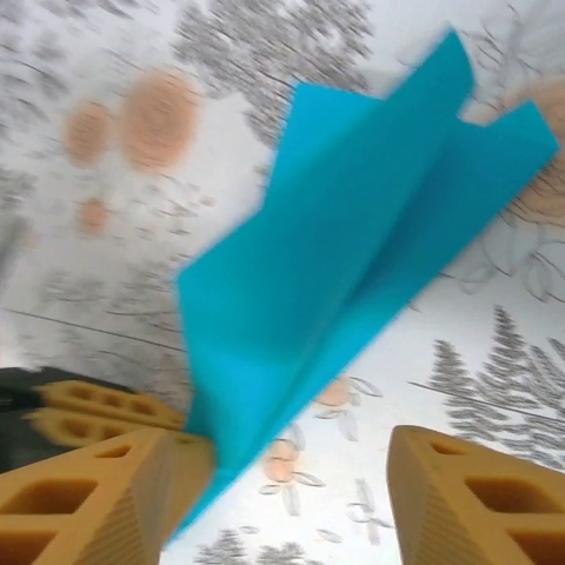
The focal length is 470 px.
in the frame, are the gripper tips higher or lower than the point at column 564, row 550 Higher
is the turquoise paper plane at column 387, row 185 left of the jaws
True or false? False
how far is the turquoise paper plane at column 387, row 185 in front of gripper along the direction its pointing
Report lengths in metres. 0.070 metres
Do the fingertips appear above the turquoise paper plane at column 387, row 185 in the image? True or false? False
